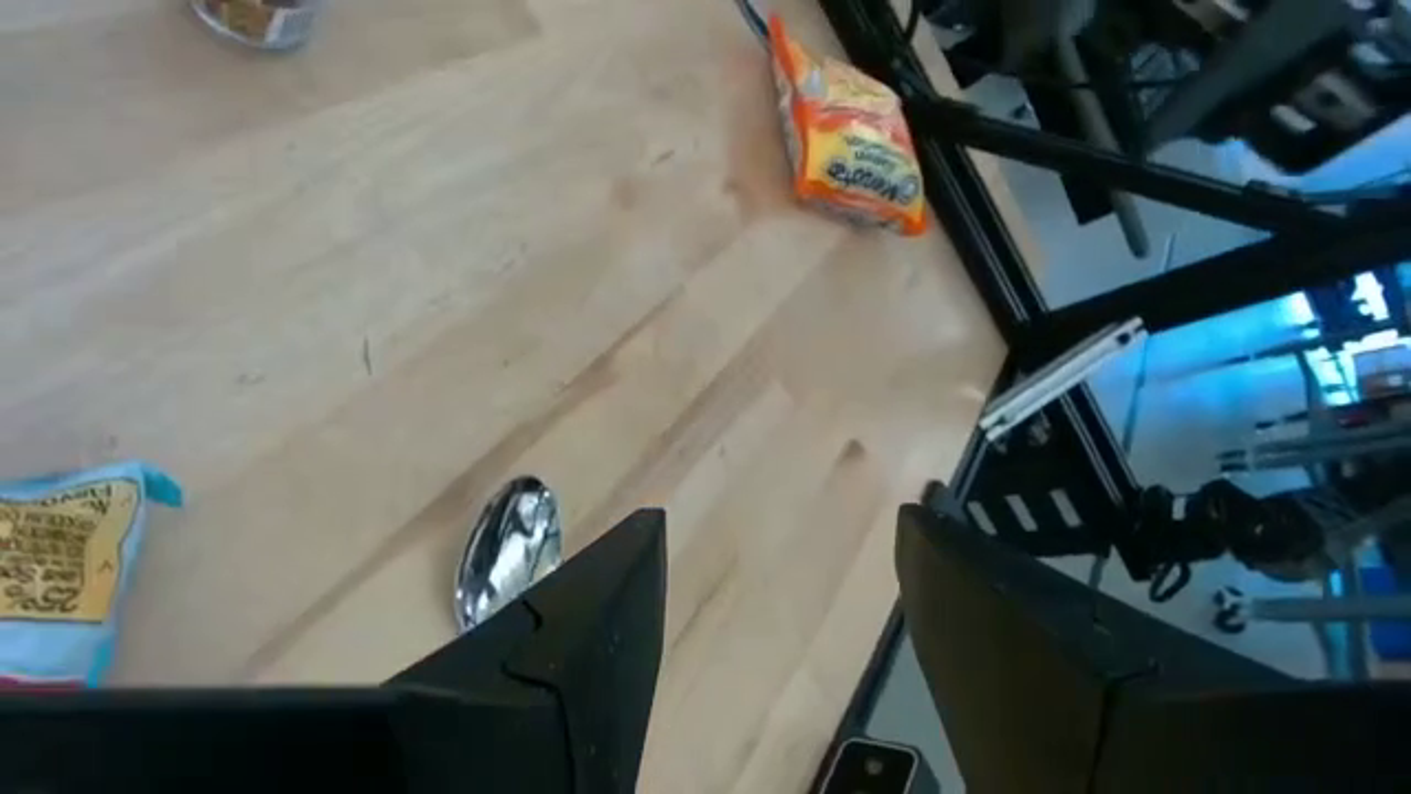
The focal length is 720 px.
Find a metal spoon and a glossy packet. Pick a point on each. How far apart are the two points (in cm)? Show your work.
Metal spoon: at (512, 552), depth ≈ 25.3 cm
Glossy packet: at (854, 164), depth ≈ 45.8 cm
Difference in the image plane ≈ 26.3 cm
Depth difference = 45.8 - 25.3 = 20.5 cm
Straight-line distance = √(difference in the image plane² + depth difference²) = √(26.3² + 20.5²) = 33.3 cm
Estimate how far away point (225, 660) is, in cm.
20.9
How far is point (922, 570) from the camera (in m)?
0.10
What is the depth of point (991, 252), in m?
0.62
